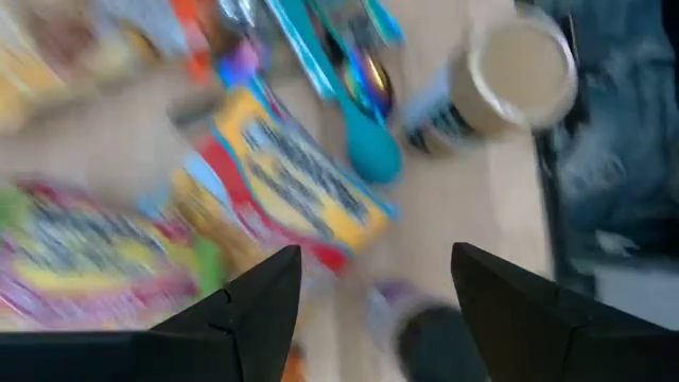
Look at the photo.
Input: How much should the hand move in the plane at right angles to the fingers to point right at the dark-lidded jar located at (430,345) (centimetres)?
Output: 3.0 centimeters right, 6.2 centimeters down
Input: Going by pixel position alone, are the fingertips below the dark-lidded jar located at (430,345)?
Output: no
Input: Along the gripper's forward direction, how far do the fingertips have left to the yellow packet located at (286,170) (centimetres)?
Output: around 11.8 centimeters
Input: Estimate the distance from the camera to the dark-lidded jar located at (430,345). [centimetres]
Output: around 15.5 centimeters
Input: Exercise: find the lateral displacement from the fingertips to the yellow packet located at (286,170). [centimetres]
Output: 4.6 centimeters left
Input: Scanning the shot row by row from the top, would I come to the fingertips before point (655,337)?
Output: yes
